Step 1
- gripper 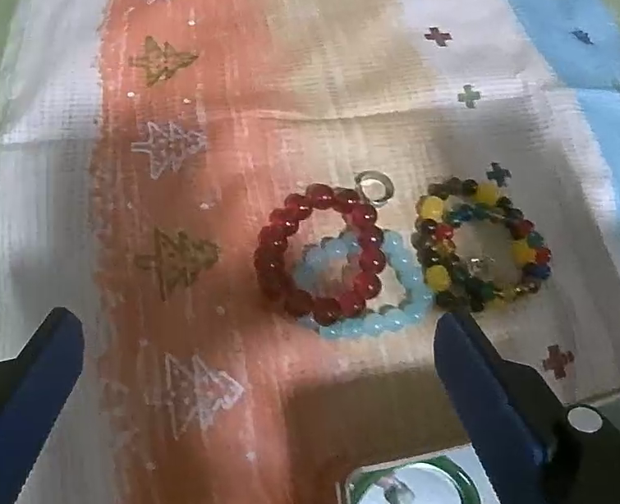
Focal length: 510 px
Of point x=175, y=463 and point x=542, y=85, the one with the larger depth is point x=542, y=85.
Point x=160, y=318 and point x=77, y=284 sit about 2 in from each other.
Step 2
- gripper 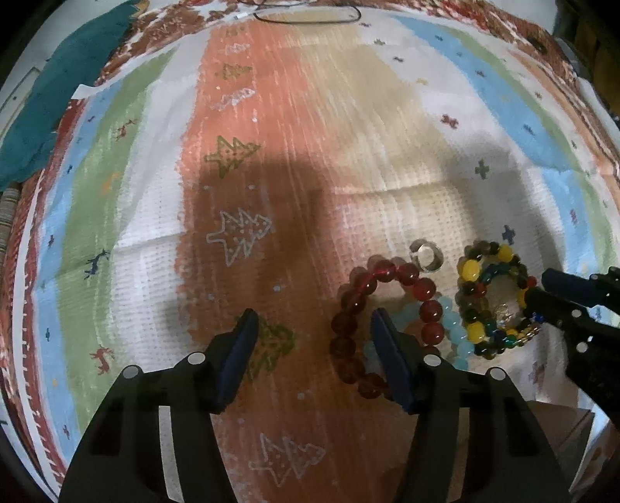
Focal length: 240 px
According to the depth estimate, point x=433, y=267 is 5 in from the camera.
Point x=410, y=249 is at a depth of 5 in.
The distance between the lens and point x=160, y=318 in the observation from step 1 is 9 in.
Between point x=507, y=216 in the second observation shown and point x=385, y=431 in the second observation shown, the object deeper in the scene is point x=507, y=216 in the second observation shown.
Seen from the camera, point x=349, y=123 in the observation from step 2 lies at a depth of 7 in.
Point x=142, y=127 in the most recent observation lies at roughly 7 in from the camera.
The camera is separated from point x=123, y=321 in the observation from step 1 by 9 in.
